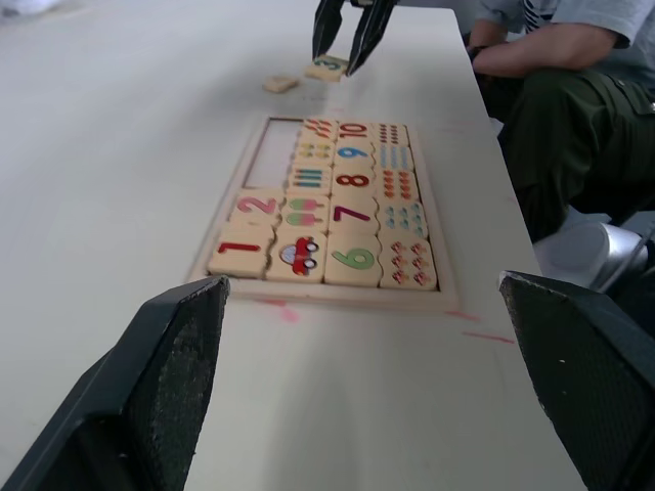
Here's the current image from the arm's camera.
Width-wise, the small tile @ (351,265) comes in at 26 millimeters.
